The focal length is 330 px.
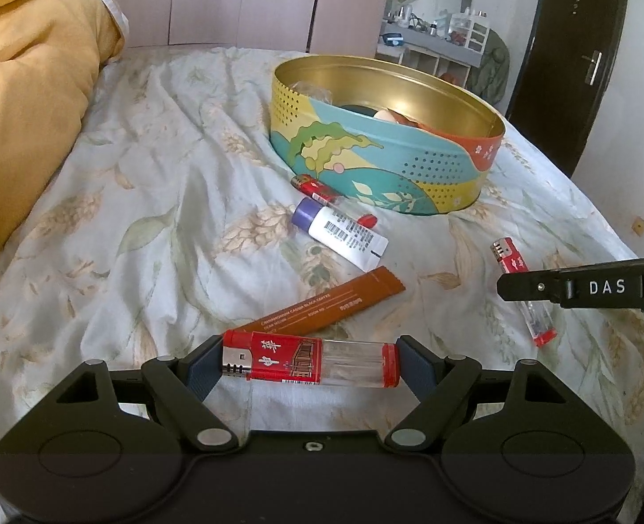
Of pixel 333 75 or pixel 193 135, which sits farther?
pixel 333 75

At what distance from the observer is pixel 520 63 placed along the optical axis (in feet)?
6.60

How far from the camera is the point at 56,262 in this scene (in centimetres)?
16.6

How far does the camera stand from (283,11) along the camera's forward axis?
1416 millimetres

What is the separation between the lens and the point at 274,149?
0.33 m

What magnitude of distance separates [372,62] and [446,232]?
0.30 m

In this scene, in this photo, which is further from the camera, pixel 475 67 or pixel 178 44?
pixel 475 67

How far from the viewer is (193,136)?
0.30 m

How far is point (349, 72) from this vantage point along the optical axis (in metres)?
0.42

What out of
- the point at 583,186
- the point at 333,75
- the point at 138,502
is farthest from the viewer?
the point at 583,186

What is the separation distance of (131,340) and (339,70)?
16.63 inches

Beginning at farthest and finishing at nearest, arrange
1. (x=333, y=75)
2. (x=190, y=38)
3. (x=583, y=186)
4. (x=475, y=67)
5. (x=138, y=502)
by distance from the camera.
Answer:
1. (x=475, y=67)
2. (x=583, y=186)
3. (x=190, y=38)
4. (x=333, y=75)
5. (x=138, y=502)

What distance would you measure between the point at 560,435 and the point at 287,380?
0.11m

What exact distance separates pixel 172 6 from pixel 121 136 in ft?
5.56

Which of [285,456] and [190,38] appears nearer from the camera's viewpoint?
[285,456]

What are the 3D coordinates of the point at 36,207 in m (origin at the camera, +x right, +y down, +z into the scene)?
(-0.225, -0.043, 0.186)

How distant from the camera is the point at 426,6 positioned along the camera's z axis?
1.96 meters

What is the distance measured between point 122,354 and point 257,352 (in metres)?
0.08

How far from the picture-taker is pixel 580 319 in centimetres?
21.4

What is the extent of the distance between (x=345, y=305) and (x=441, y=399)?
130mm

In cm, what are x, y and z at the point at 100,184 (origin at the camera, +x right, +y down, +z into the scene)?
(-19.0, -6.7, 23.3)

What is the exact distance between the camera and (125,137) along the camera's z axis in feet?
0.96

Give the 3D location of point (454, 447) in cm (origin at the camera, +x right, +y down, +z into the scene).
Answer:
(2.6, 3.6, 5.3)
